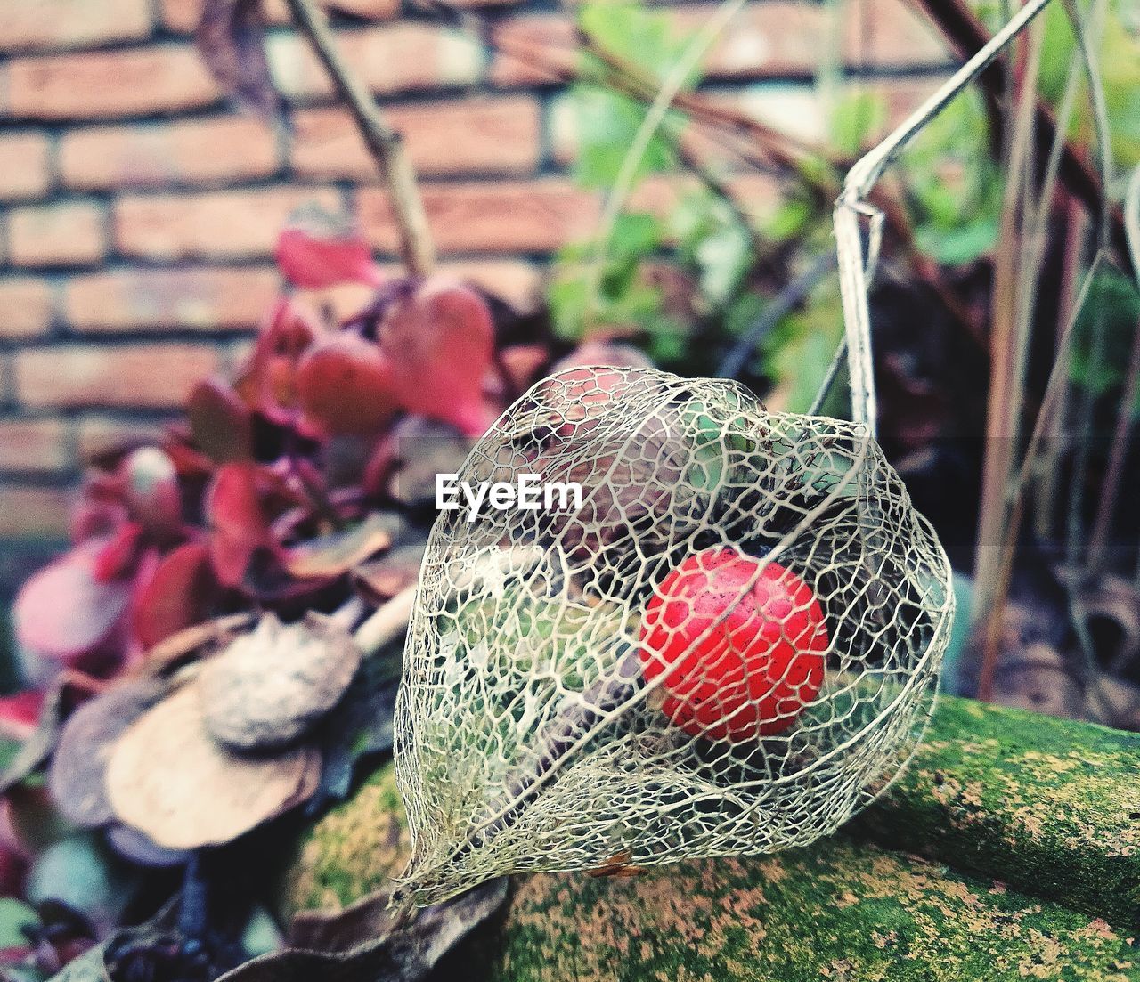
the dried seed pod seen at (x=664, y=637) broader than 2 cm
yes

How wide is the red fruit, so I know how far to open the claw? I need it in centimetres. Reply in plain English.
About 1.6 cm across.

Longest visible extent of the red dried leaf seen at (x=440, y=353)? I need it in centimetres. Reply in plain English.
Around 2.1 cm, longest side.

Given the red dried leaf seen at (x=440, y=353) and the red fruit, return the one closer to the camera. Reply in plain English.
The red fruit is nearer the lens.

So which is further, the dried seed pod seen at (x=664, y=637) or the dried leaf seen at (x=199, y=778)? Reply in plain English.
It's the dried leaf.

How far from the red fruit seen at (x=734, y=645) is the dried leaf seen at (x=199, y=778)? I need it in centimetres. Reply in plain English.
About 6.3 cm apart.

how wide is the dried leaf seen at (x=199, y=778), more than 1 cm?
yes

